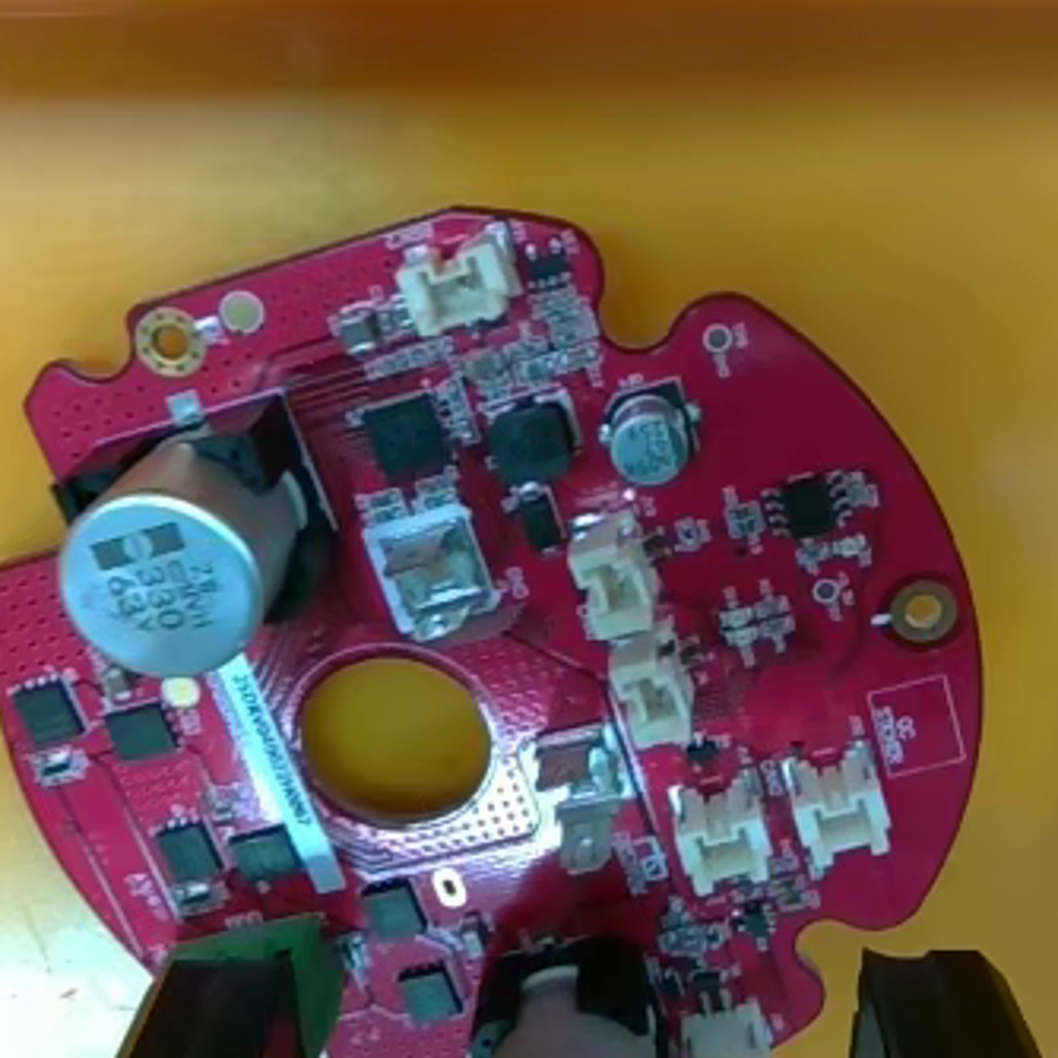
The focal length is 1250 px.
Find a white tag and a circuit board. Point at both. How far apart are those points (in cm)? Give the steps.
White tag: at (283, 787), depth ≈ 11.8 cm
Circuit board: at (711, 650), depth ≈ 11.3 cm
Offset across the image ≈ 4.3 cm
Depth offset = 11.8 - 11.3 = 0.5 cm
Distance = sqrt(offset across the image^2 + depth offset^2) = sqrt(4.3^2 + 0.5^2) = 4.3 cm
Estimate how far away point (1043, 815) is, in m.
0.136
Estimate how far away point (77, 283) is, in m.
0.109
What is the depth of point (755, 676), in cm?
11.4
